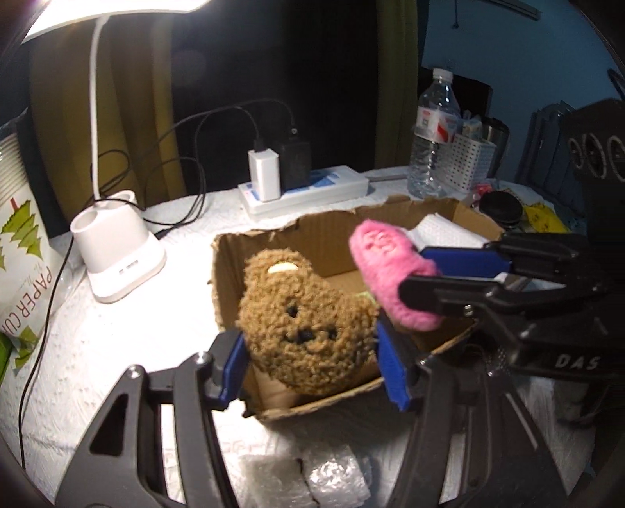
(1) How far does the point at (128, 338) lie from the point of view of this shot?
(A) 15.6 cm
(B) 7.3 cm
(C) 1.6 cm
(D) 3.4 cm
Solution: A
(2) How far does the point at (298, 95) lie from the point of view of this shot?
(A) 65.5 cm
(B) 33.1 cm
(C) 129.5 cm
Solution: A
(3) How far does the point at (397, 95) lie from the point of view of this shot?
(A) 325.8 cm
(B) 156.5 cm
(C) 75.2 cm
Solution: C
